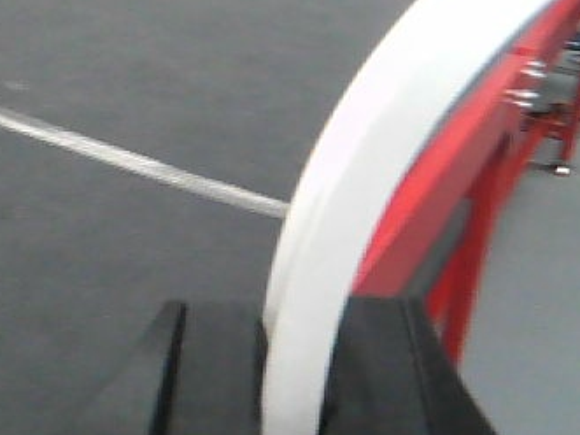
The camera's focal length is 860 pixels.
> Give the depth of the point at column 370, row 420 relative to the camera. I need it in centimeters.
9.2 centimeters
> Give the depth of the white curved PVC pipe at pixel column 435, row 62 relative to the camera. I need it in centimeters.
9.8 centimeters
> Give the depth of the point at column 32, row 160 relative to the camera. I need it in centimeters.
85.2 centimeters
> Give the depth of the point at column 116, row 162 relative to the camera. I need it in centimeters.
86.4 centimeters
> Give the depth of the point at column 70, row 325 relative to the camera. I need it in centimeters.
64.2 centimeters
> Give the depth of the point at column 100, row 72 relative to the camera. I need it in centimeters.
105.6 centimeters
